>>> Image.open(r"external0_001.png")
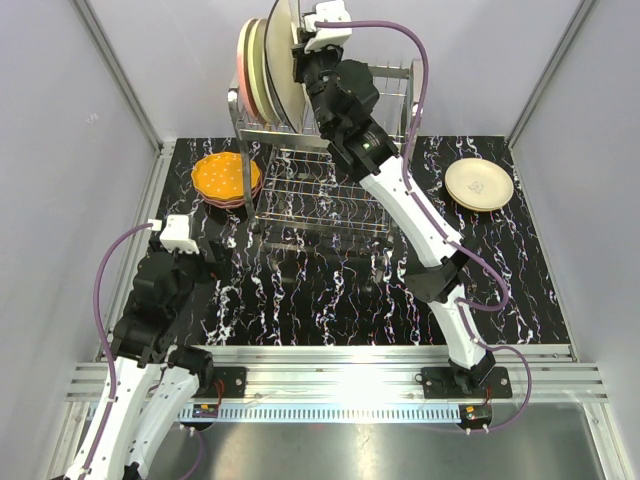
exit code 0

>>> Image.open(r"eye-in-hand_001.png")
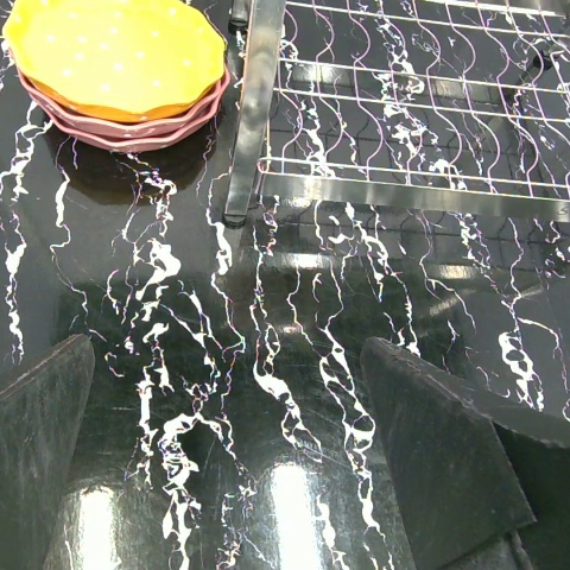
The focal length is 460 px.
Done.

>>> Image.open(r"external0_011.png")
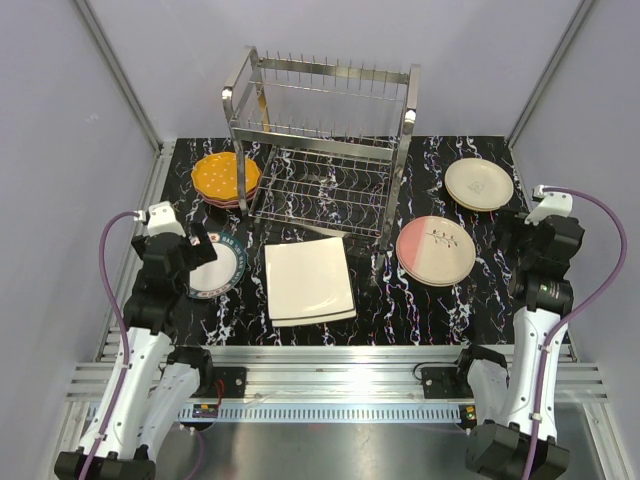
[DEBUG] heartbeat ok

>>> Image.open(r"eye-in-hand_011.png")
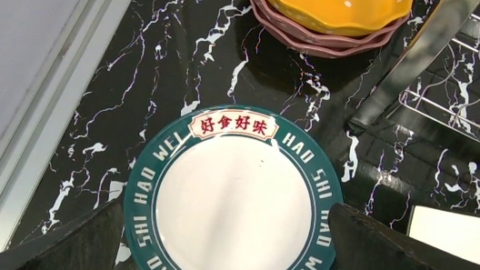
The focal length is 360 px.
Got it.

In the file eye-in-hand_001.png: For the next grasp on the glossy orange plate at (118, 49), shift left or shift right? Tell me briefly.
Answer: Horizontally, the glossy orange plate at (118, 49) is offset from the gripper to the left.
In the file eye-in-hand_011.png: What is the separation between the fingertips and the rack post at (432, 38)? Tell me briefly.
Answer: The rack post at (432, 38) is located 198 millimetres from the end effector's fingertips.
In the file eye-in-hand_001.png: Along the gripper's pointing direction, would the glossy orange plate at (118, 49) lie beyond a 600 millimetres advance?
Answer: No
